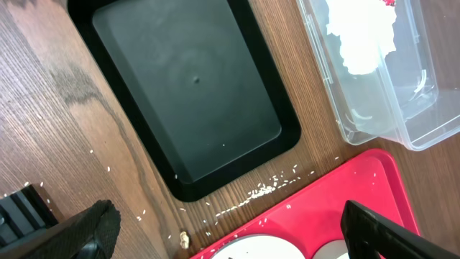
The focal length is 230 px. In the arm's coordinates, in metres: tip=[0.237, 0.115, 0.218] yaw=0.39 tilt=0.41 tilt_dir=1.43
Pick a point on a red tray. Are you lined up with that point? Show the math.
Red tray: pixel (364, 182)
Going straight down, the gripper lands at: (194, 137)
Error right in the image ≈ 0.283 m
Error up in the image ≈ -0.083 m
Image right, in the arm's axes = (cos(yaw), sin(yaw)) = (cos(0.39), sin(0.39)) = (0.925, 0.380)
Image up, in the arm's axes = (-sin(yaw), cos(yaw)) = (-0.380, 0.925)
Move = error right × image right + error up × image up = 0.283 × (0.925, 0.380) + (-0.083) × (-0.380, 0.925) = (0.293, 0.031) m
New position = tip + move = (0.237, 0.115) + (0.293, 0.031) = (0.530, 0.146) m
Length of the move = √(0.293² + 0.031²) = 0.295 m
Lined up (within 0.02 m)? 0.295 ≥ 0.02, so no
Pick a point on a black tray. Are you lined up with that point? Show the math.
Black tray: pixel (180, 50)
Going straight down, the gripper lands at: (194, 137)
Error right in the image ≈ -0.018 m
Error up in the image ≈ 0.114 m
Image right, in the arm's axes = (cos(yaw), sin(yaw)) = (cos(0.39), sin(0.39)) = (0.925, 0.380)
Image up, in the arm's axes = (-sin(yaw), cos(yaw)) = (-0.380, 0.925)
Move = error right × image right + error up × image up = -0.018 × (0.925, 0.380) + 0.114 × (-0.380, 0.925) = (-0.060, 0.099) m
New position = tip + move = (0.237, 0.115) + (-0.060, 0.099) = (0.177, 0.214) m
Length of the move = √((-0.060)² + 0.099²) = 0.116 m
Lined up (within 0.02 m)? 0.116 ≥ 0.02, so no
